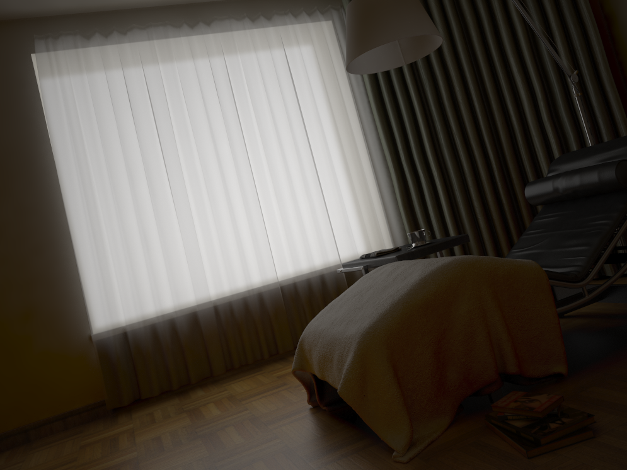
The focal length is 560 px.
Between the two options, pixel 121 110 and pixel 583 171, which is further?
pixel 121 110

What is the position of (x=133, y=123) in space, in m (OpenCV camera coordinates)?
(-1.14, -0.70, 3.45)

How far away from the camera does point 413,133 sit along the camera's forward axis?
3807mm

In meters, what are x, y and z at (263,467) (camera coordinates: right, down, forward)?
(-0.17, 0.79, 1.97)

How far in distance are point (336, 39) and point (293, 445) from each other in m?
2.91

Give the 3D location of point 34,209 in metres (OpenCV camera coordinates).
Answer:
(-1.66, -0.15, 3.30)

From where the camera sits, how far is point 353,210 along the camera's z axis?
3.91 meters

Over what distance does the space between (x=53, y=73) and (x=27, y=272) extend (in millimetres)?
1201

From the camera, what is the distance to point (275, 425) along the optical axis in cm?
238

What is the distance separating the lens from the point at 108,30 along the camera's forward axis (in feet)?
11.5

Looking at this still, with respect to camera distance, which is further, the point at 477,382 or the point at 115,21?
the point at 115,21

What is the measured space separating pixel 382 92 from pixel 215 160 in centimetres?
128

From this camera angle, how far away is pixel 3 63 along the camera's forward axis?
10.8ft

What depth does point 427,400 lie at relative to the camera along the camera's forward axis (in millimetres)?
1894

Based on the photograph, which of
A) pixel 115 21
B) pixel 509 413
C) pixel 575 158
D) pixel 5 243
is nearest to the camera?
pixel 509 413

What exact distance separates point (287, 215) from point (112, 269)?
1141 mm

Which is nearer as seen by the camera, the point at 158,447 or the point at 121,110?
the point at 158,447

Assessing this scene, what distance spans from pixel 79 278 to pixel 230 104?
1.44 m

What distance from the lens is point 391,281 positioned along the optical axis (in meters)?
2.15

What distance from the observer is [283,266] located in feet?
12.1

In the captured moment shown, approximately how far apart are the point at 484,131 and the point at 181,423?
2.54 m

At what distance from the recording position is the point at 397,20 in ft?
7.42

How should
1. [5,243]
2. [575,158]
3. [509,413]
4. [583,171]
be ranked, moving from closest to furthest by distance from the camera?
[509,413] → [583,171] → [575,158] → [5,243]
